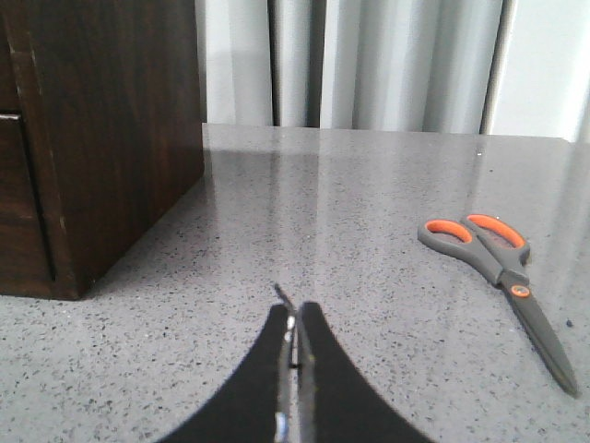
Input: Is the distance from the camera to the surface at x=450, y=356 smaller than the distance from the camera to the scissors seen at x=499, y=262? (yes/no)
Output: yes
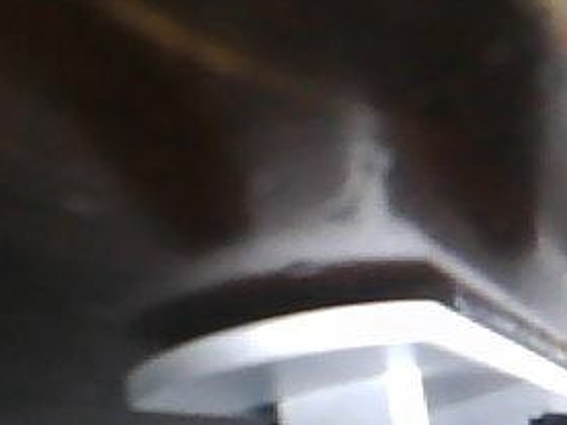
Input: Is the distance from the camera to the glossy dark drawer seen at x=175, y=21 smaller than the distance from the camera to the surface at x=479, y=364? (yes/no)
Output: yes
